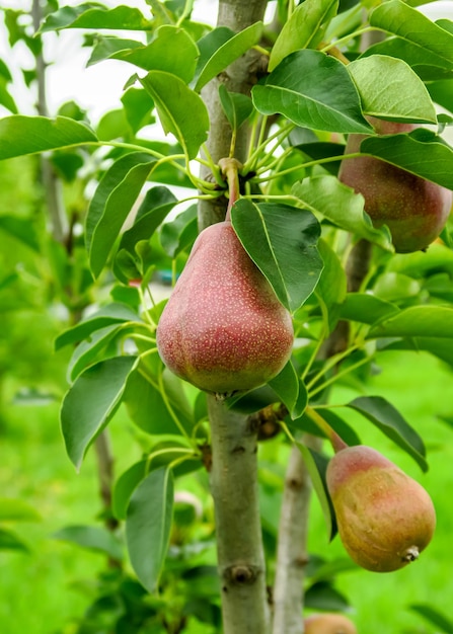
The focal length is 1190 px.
Question: The ripe pear on branch seen at column 224, row 315: how long in inches?
Answer: Around 4.6 inches

Question: Give me the width of the ripe pear on branch seen at column 224, row 315, please. (Unit: inches)
Answer: Around 2.5 inches

Question: How wide must the gripper open to fit around the yellow-green pear seen at column 378, row 509 in inches?
Answer: Around 2.1 inches

Question: Please tell me the depth of the pear stem seen at column 231, row 180 as seen from the camera. (Unit: inches)
Answer: Around 25.3 inches

